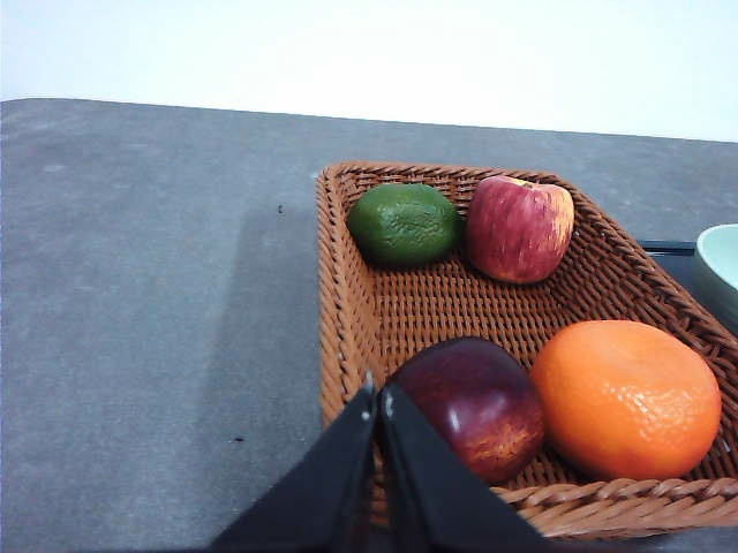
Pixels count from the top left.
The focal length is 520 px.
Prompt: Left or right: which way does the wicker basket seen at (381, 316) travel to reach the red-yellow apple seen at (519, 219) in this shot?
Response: right

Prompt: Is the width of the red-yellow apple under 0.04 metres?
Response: Nope.

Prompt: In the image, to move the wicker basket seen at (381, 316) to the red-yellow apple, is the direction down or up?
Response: up

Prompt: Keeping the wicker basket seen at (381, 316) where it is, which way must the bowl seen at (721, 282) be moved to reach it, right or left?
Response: left

